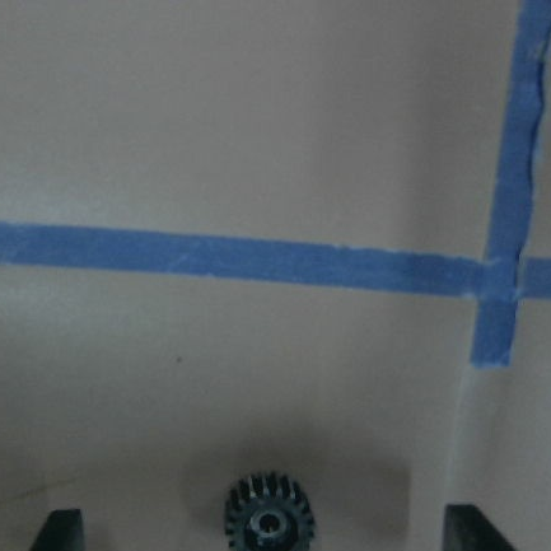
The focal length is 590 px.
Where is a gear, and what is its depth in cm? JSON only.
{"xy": [267, 512], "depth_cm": 14.6}
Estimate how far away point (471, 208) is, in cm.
14.2
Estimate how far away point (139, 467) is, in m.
0.151
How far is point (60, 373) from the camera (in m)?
0.147
